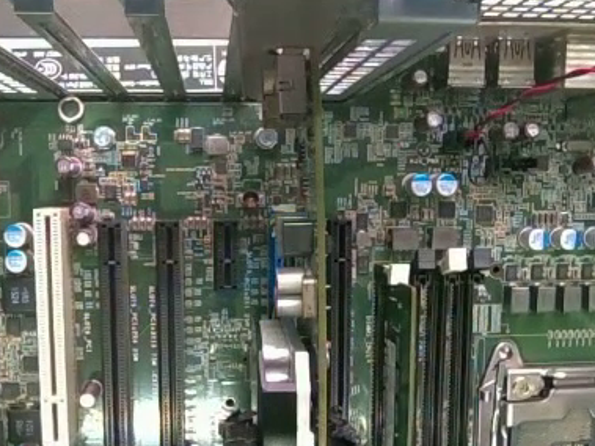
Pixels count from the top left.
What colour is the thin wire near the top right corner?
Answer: red
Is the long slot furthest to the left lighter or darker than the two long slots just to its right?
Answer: It is lighter.
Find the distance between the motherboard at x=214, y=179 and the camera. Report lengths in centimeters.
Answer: Approx. 22.5 cm
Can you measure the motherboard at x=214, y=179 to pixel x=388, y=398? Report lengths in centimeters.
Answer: Approx. 10.5 cm
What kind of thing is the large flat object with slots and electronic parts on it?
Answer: a circuit board
